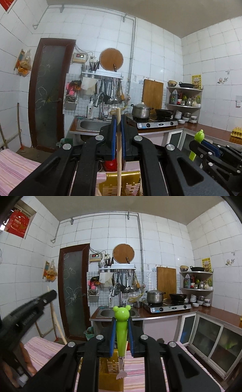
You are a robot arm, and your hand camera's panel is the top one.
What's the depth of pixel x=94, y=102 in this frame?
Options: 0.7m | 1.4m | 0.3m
1.4m
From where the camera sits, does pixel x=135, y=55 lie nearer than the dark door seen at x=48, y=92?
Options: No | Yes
No
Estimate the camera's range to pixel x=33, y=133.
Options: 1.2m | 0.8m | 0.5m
1.2m
